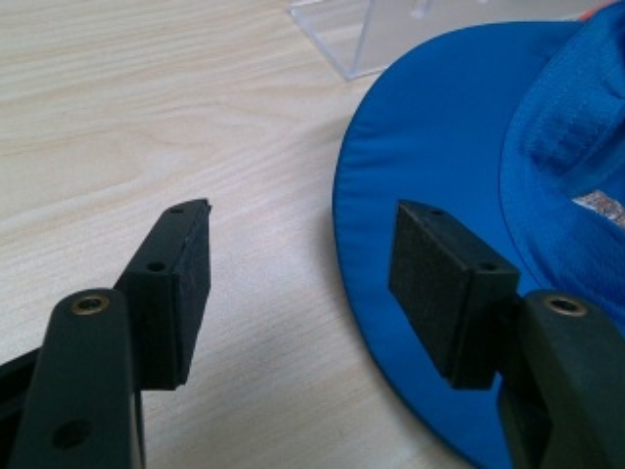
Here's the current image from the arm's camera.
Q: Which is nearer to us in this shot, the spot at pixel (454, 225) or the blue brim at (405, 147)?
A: The spot at pixel (454, 225)
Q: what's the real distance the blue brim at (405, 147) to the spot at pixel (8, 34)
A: Approx. 19.0 cm
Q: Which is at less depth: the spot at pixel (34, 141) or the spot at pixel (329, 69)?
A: The spot at pixel (34, 141)
